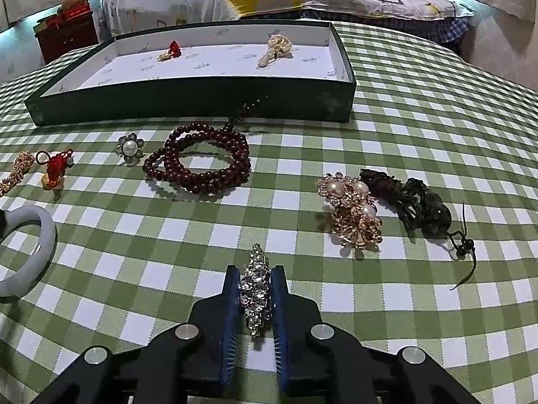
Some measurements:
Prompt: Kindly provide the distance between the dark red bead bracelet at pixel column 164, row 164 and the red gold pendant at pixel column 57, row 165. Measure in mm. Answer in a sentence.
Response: Between the dark red bead bracelet at pixel column 164, row 164 and the red gold pendant at pixel column 57, row 165, the distance is 90mm.

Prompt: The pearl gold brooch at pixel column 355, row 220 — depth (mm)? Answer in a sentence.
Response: The distance between the lens and the pearl gold brooch at pixel column 355, row 220 is 142mm.

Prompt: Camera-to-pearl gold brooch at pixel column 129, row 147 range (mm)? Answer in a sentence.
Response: From where the picture was taken, the pearl gold brooch at pixel column 129, row 147 is about 191mm away.

